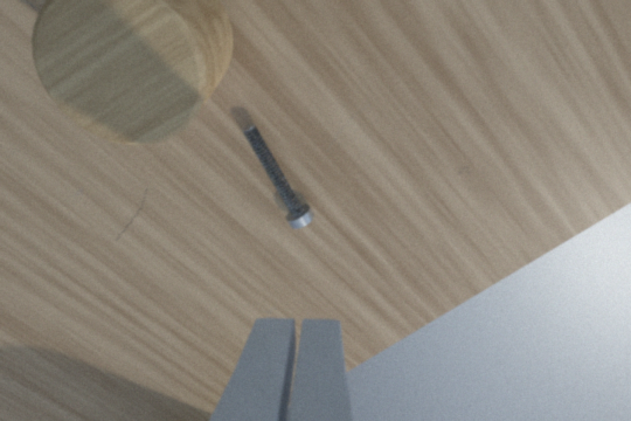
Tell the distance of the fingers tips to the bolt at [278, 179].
roughly 2.3 in
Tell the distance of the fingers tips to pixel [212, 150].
roughly 2.7 in
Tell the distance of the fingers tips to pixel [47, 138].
roughly 3.7 in
